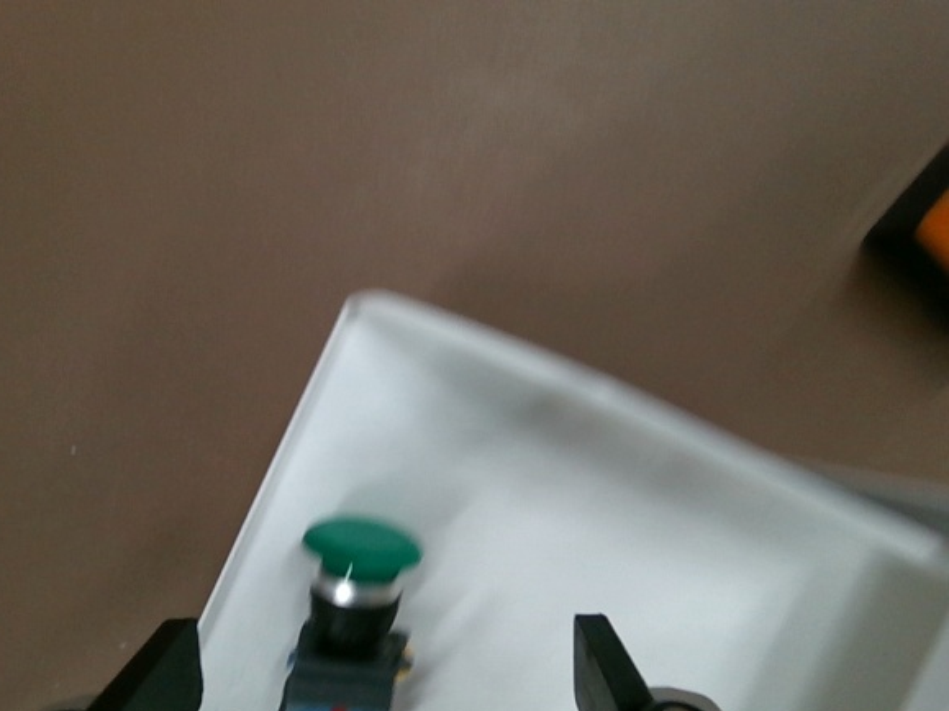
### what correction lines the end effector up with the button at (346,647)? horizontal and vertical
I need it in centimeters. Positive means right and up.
-2.2, -5.6

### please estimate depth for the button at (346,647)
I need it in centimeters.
26.3

